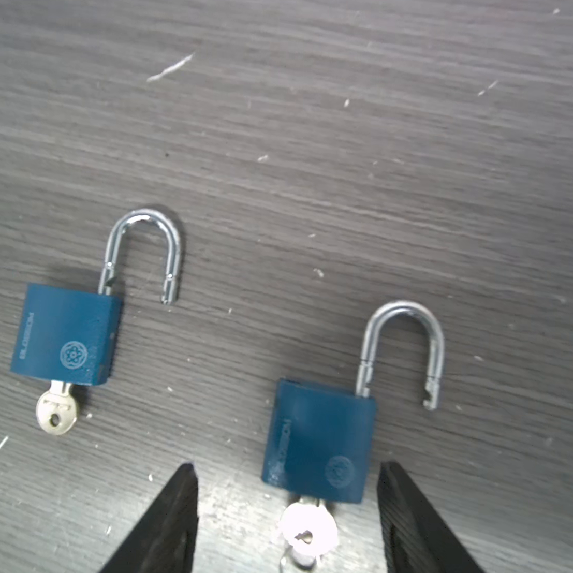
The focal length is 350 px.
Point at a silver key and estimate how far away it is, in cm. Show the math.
Position in the image: (55, 406)
Edges: (36, 407), (77, 407)
Span in the image = 77 − 36 = 41 px
True span ≈ 1.8 cm
Depth = focal length × true span ÷ span in the image = 350 × 1.8 ÷ 41 = 15.4 cm
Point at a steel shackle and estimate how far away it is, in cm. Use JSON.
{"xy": [400, 307], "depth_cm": 13.8}
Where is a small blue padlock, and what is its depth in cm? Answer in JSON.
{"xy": [318, 450], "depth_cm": 12.4}
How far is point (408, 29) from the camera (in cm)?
15.3
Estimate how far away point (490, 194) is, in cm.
14.2
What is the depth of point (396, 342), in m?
0.139
